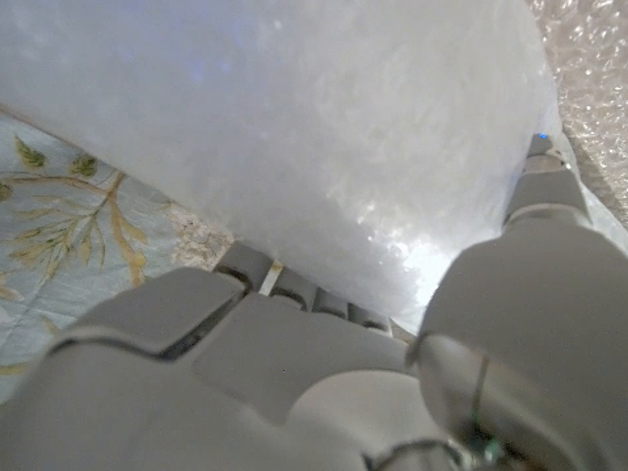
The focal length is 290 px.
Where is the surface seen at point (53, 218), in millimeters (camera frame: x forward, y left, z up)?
(382, 296, 17)

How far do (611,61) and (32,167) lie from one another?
21.09 inches

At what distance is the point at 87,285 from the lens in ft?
1.23

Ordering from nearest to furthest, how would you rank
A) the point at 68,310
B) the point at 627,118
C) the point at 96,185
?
1. the point at 627,118
2. the point at 68,310
3. the point at 96,185

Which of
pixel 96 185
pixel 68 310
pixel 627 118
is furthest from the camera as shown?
pixel 96 185

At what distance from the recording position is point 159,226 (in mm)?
423

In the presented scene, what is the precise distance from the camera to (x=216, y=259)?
443 millimetres

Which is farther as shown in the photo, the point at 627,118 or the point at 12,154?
the point at 12,154

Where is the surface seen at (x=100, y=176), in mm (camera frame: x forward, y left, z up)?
(416, 267, 69)

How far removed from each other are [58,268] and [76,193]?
87mm

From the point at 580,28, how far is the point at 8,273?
50.8 cm

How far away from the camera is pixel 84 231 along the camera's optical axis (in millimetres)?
389

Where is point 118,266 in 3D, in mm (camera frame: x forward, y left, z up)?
(389, 233, -36)

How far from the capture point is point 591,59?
120 millimetres

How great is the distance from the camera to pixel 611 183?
0.544 feet

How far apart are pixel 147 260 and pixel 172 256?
2.7 centimetres

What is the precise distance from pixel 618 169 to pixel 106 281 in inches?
19.37

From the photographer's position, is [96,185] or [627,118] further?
[96,185]

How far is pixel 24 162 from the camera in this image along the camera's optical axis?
39.1cm

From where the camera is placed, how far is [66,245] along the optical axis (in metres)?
0.38

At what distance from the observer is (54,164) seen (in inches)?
15.80

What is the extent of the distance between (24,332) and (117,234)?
123 mm

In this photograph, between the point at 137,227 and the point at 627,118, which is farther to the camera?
the point at 137,227
